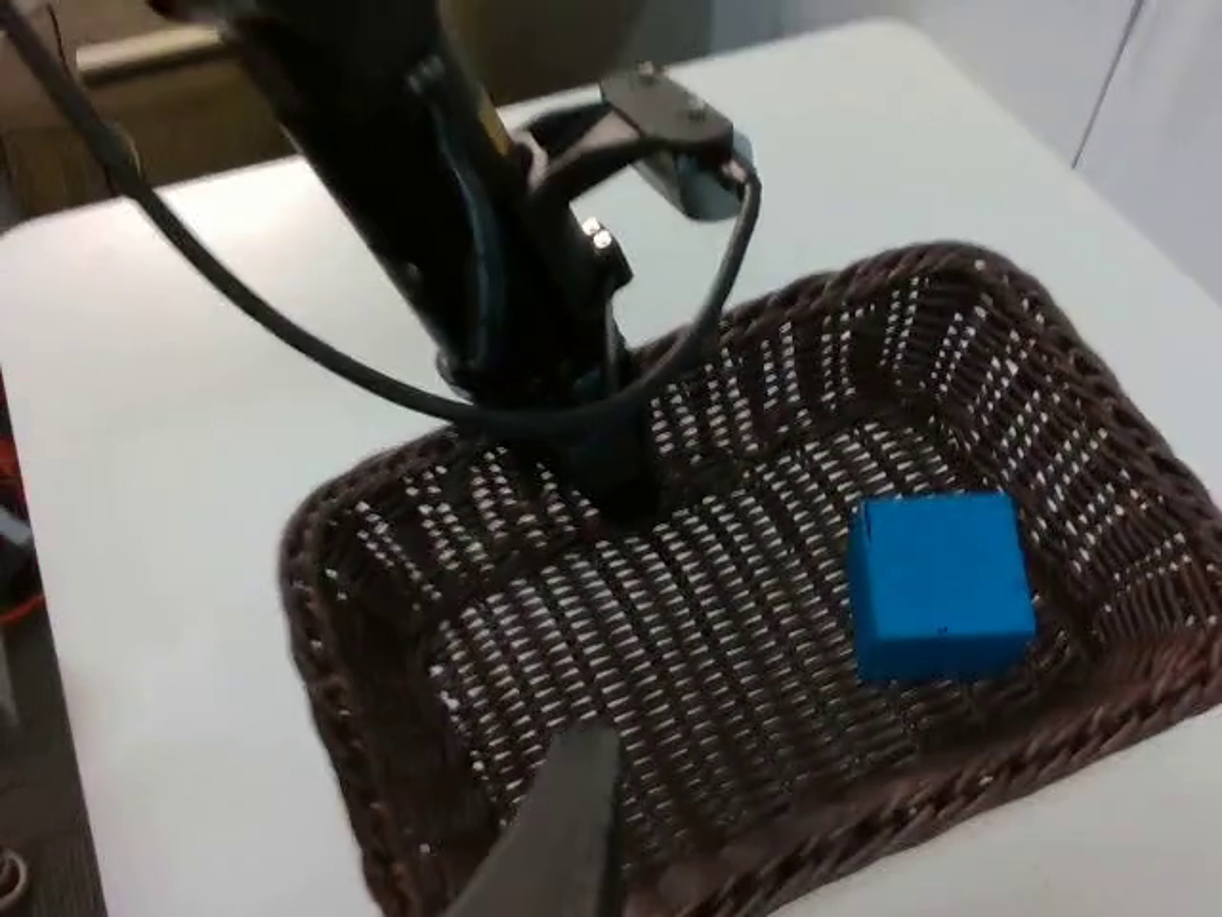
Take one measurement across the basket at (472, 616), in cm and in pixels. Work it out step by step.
Real size: about 34.5 cm
Edges: (341, 779), (1161, 439)
Apparent size = sqrt((1161 - 341)^2 + (779 - 439)^2) = 888 px
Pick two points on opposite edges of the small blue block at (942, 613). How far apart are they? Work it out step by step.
Real size: about 7.8 cm
Edges: (936, 497), (946, 677)
Apparent size = sqrt((946 - 936)^2 + (677 - 497)^2) = 180 px
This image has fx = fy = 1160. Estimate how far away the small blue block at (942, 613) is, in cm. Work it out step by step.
Distance = focal length * real size / apparent size = 1160 * 7.8 / 180 = 50.3 cm
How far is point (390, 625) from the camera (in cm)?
52.1
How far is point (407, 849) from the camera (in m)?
0.383
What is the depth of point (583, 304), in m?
0.391
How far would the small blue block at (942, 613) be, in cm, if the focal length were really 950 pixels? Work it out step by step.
Distance = focal length * real size / apparent size = 950 * 7.8 / 180 = 41.2 cm
